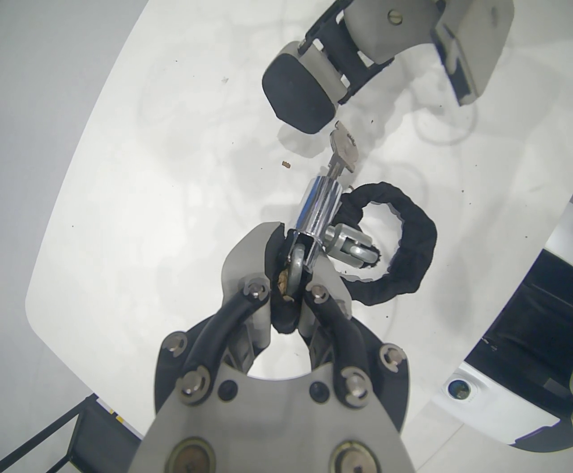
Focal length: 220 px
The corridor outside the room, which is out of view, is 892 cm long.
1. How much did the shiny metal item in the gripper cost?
Can't tell from the photo
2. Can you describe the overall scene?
A grey and black robot gripper holds a shiny metal lock with a key sticking out of it, above a white table. A black fabric-covered loop lies beside it, and part of another grey and black gripper reaches in from the top. A few small brown bits are scattered on the table.
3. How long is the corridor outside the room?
892 cm
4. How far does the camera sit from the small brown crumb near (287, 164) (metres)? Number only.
0.257
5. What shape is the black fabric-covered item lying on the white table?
A ring or loop
